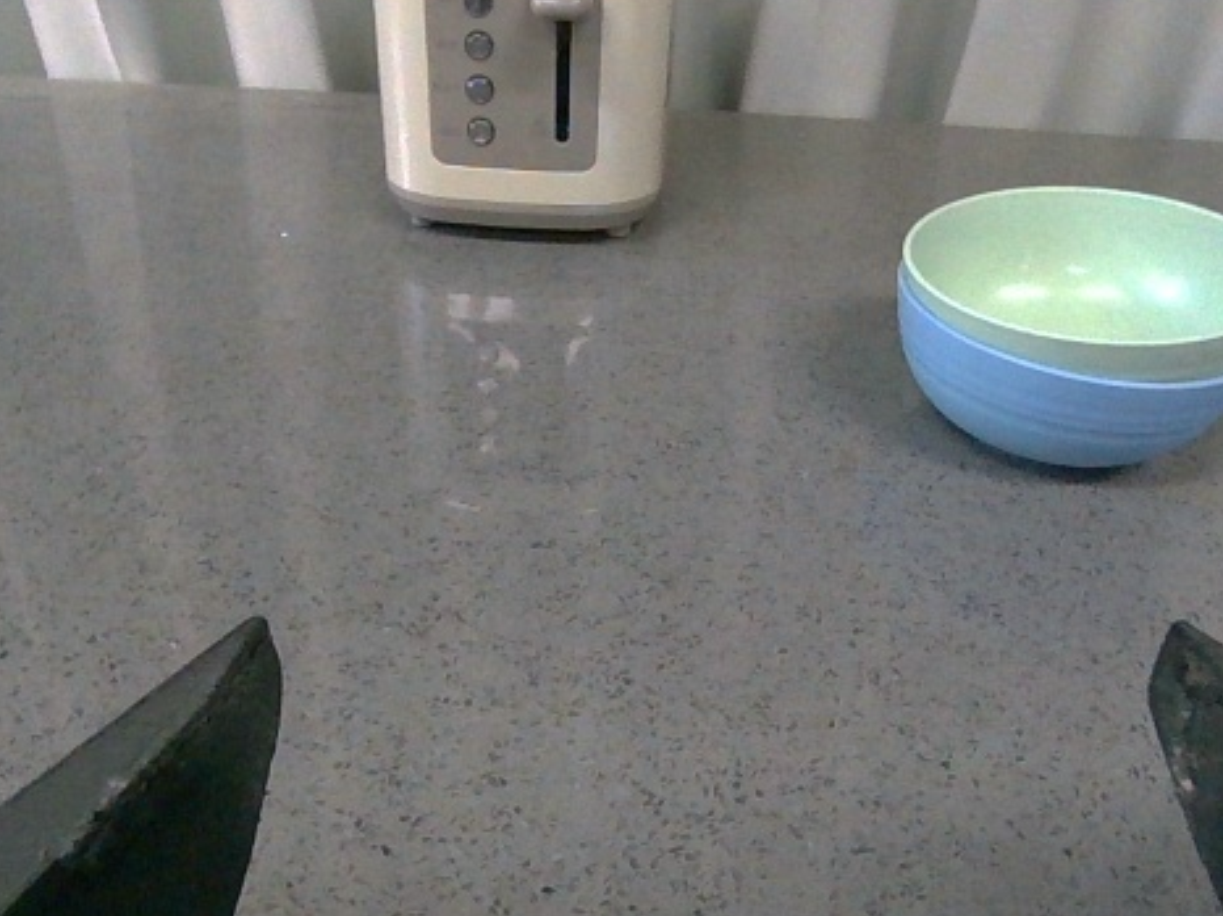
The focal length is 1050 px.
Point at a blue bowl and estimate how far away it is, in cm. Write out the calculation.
Position in the image: (1019, 408)
Edge pixels: (907, 352), (1220, 418)
Span in pixels = √((1220 - 907)² + (418 - 352)²) = 320 px
Actual span ≈ 10.8 cm
Depth = focal length × actual span / span in pixels = 1050 × 10.8 / 320 = 35.4 cm
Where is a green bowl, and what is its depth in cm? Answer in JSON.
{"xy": [1114, 284], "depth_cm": 43.8}
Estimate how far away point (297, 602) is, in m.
0.316
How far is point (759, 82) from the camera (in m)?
0.784
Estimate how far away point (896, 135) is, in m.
0.768
